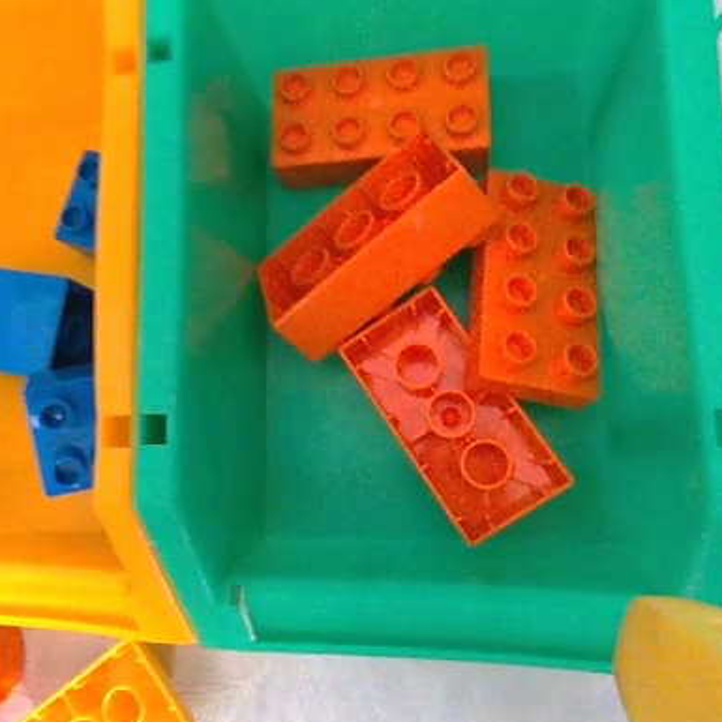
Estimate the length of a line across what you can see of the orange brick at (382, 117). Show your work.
Real span: about 6.3 cm
Endpoints: (272, 125), (490, 110)
Apparent span = sqrt((490 - 272)^2 + (125 - 110)^2) = 219 px
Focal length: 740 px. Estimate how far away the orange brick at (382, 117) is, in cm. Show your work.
Depth = focal length * real span / apparent span = 740 * 6.3 / 219 = 21.3 cm
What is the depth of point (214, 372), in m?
0.18
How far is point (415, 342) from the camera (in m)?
0.20
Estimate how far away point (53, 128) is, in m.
0.26
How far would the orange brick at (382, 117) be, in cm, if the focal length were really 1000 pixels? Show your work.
Depth = focal length * real span / apparent span = 1000 * 6.3 / 219 = 28.8 cm
